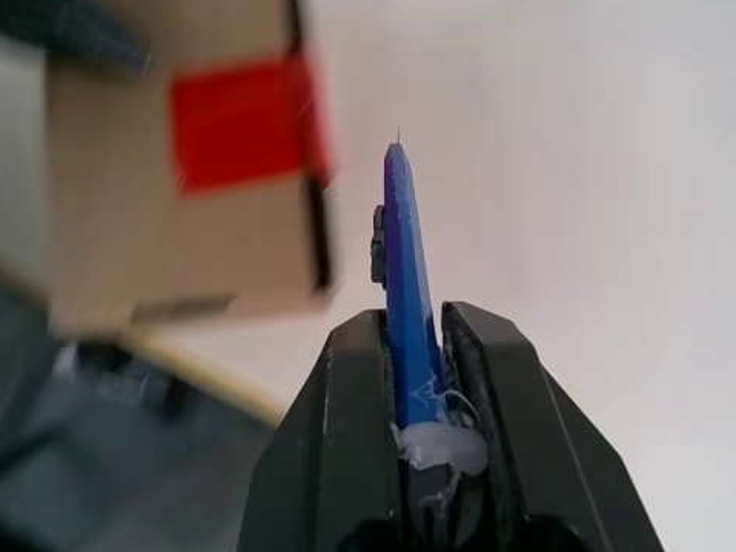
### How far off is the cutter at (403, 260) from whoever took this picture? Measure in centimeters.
9.6 centimeters

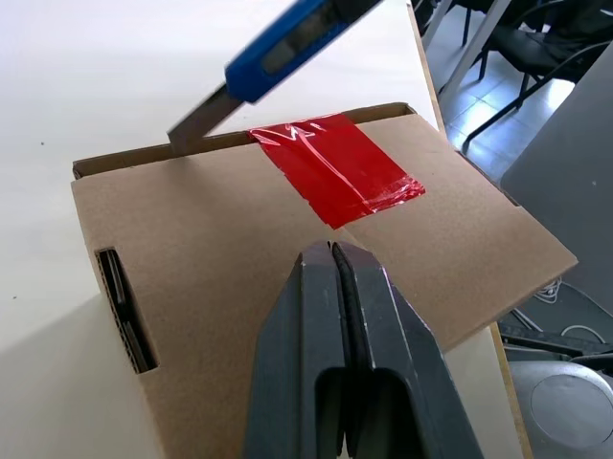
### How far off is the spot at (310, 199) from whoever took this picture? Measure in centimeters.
12.9 centimeters

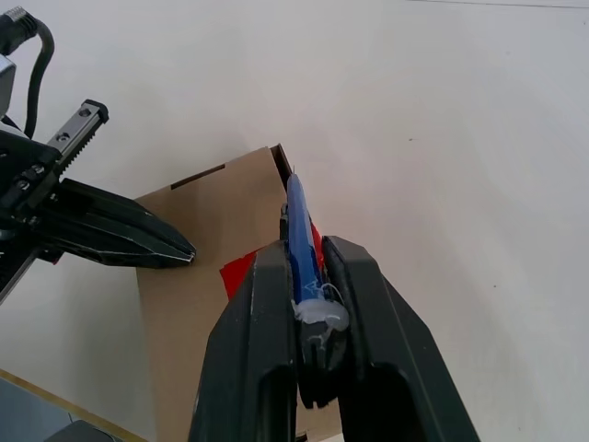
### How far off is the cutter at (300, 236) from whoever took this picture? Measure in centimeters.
9.1 centimeters

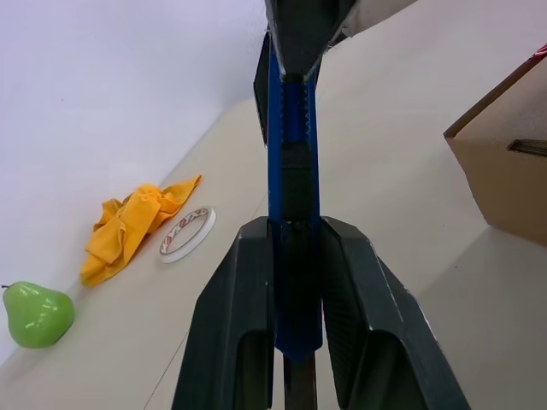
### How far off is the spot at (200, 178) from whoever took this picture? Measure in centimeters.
61.0 centimeters

